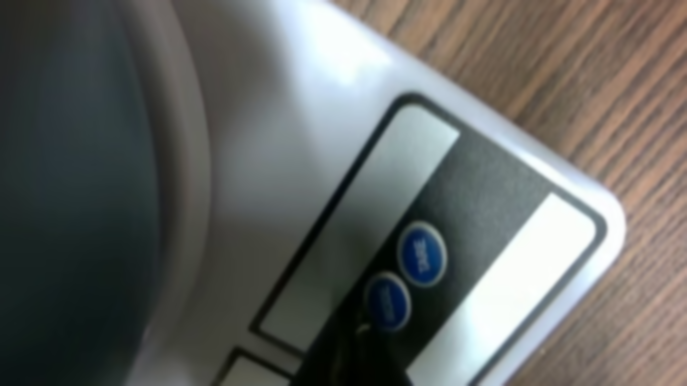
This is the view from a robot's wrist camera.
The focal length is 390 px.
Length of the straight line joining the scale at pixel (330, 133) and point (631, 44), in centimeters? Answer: 7.4 cm.
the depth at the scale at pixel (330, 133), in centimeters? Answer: 8.4 cm.
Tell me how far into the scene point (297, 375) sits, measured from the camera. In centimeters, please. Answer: 6.5 cm.
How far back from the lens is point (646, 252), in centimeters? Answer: 9.7 cm.
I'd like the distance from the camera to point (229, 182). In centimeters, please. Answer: 8.9 cm.
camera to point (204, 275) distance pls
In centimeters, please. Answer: 9.4 cm.
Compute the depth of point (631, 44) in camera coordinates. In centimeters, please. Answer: 8.9 cm.
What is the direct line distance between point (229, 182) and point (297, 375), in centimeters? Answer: 4.4 cm.
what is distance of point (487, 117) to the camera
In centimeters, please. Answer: 8.0 cm.
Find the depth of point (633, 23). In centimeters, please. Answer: 8.8 cm.
